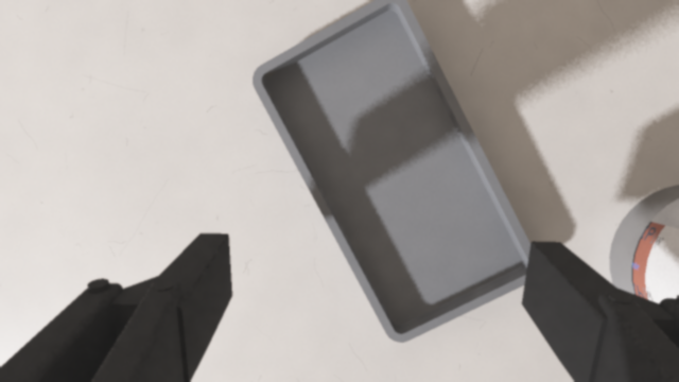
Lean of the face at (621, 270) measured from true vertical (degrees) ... 0
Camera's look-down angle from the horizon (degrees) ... 83
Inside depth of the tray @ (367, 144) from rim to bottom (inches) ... 0.3
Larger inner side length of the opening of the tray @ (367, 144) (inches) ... 4.2
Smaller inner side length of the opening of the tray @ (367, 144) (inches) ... 2.2
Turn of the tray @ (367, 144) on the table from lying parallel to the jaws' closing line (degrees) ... 61
